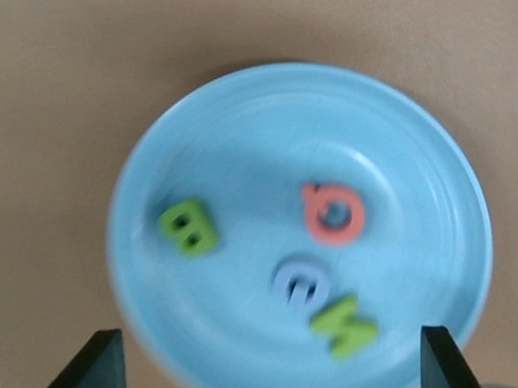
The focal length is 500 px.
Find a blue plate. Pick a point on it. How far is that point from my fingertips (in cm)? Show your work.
Where the fingertips would meet: pixel (272, 336), depth ≈ 16.4 cm
Blue plate: pixel (212, 139), depth ≈ 26.9 cm
Forward = object depth - fingertip depth = 26.9 - 16.4 = 10.5 cm
Right of the fingertips ≈ -3.9 cm
Down from the fingertips ≈ -6.7 cm
Total distance = √(forward² + right² + down²) = √(10.5² + (-3.9)² + (-6.7)²) = 13.1 cm
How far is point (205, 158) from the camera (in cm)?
27.4
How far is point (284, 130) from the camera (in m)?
0.268
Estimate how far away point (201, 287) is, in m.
0.288
